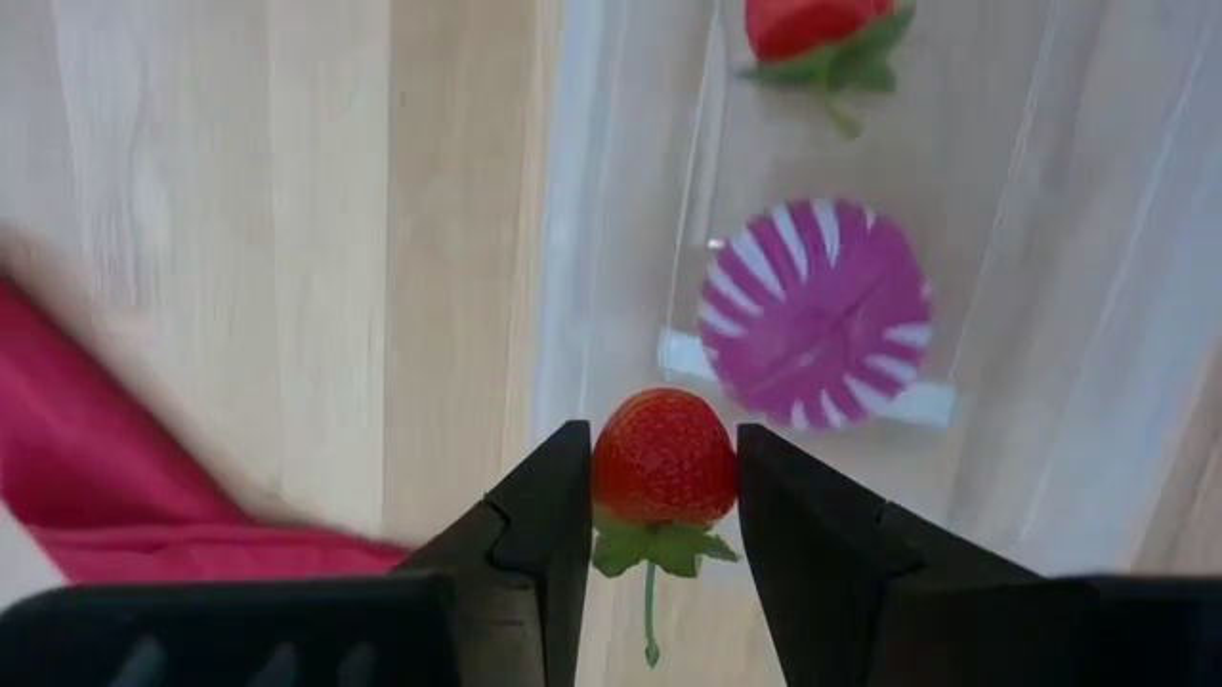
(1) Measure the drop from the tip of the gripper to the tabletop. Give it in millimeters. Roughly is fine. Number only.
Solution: 78
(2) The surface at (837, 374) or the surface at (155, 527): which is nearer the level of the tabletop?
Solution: surface at (155, 527)
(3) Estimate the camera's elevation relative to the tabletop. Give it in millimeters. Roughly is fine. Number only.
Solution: 179
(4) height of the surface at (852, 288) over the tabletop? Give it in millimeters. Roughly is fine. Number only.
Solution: 44
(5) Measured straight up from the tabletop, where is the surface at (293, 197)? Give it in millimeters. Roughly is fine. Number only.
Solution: 0
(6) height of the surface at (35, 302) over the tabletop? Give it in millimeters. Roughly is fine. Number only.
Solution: 0
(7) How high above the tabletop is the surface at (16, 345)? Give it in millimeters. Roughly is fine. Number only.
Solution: 16
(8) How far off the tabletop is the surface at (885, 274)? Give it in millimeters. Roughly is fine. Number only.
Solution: 42
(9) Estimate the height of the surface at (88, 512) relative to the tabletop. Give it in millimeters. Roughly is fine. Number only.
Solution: 18
